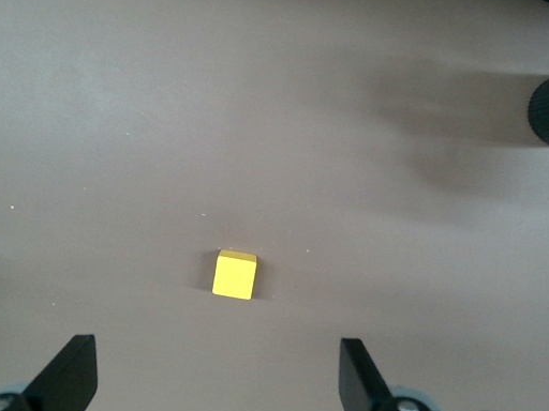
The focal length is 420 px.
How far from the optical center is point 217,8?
0.541 metres

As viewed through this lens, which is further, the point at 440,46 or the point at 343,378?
the point at 440,46

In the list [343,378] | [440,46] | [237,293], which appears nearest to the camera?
[343,378]

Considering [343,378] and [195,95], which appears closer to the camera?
[343,378]

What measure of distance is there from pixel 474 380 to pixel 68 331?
57.4cm

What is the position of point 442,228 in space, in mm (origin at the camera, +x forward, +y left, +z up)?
(579, -228, -31)

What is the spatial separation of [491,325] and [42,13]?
2.455 feet

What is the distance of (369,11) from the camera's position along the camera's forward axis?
55.1 cm

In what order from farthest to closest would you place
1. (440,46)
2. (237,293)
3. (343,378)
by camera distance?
1. (440,46)
2. (237,293)
3. (343,378)

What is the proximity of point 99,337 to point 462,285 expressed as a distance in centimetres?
51.0

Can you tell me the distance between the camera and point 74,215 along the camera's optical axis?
0.554 metres

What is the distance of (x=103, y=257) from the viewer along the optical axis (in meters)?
0.561

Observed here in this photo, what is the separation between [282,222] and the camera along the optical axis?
56.8cm

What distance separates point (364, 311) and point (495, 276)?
18.7 centimetres

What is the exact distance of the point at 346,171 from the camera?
566 mm

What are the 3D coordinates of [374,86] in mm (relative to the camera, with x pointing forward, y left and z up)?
(559, -133, 160)

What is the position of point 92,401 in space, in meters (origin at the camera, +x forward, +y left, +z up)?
(0.577, 0.259, -0.280)

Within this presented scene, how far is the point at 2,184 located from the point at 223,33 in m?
0.366

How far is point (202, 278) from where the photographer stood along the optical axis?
56.9 centimetres

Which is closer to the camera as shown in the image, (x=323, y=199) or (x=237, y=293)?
(x=237, y=293)

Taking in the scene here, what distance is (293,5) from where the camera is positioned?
54.5 cm

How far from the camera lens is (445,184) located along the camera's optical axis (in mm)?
574

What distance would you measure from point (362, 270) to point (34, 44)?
541 millimetres
